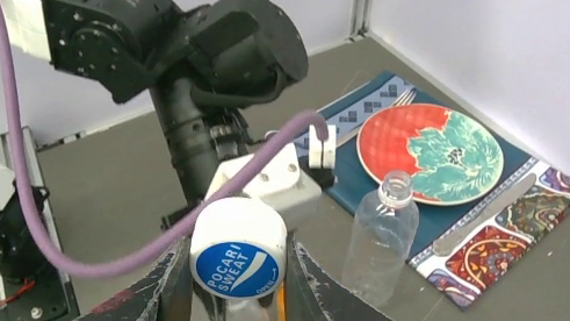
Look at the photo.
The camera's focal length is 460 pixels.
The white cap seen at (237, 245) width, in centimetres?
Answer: Somewhere near 2.7 centimetres.
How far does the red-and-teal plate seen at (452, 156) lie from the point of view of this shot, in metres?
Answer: 0.710 metres, roughly.
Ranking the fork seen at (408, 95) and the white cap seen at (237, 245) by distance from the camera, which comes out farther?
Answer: The farther one is the fork.
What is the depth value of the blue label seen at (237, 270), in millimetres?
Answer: 134 millimetres.
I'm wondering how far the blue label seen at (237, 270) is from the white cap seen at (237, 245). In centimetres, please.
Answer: approx 1.0 centimetres
